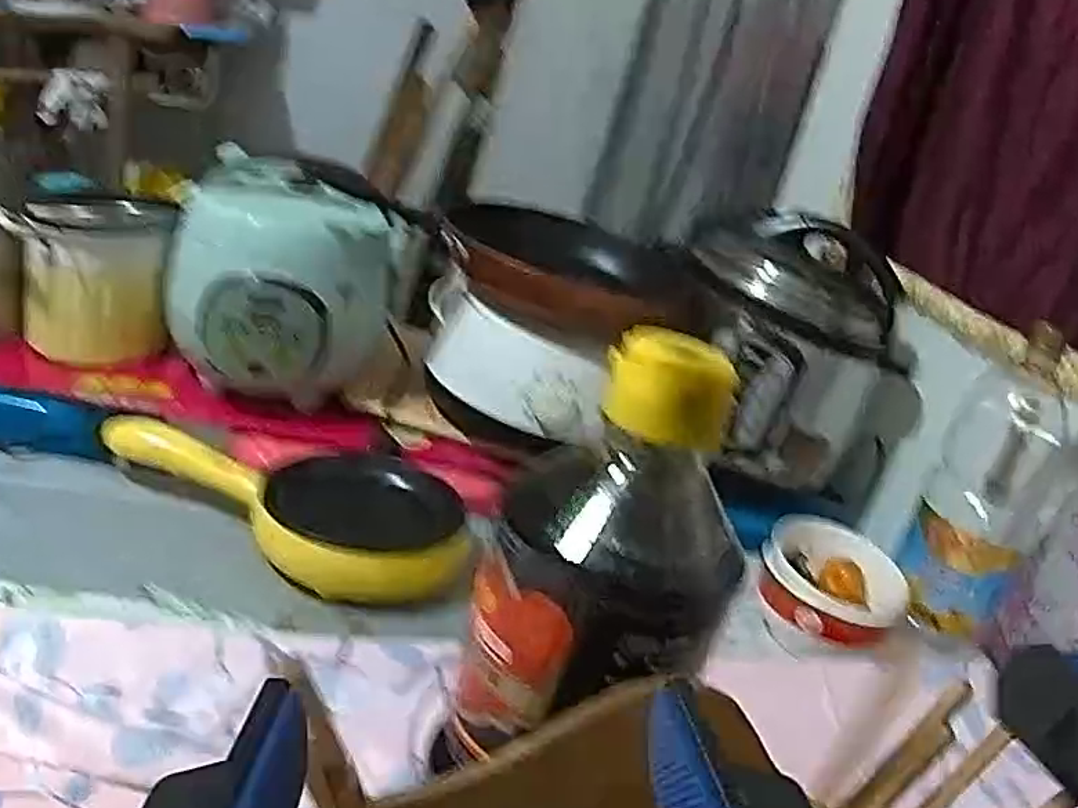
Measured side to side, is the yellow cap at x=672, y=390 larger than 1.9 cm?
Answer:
Yes.
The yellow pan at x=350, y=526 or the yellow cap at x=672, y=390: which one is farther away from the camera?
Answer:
yellow pan
